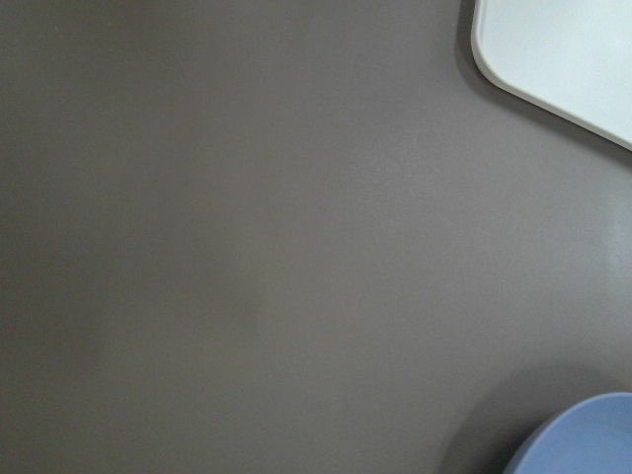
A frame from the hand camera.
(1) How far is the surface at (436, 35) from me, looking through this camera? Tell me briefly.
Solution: Roughly 33.1 centimetres from the viewpoint.
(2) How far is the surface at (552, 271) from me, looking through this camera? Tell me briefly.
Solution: Roughly 32.3 centimetres from the viewpoint.
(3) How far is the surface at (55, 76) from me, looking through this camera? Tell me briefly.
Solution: Roughly 23.6 centimetres from the viewpoint.
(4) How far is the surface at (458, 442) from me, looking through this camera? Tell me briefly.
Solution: Roughly 27.1 centimetres from the viewpoint.
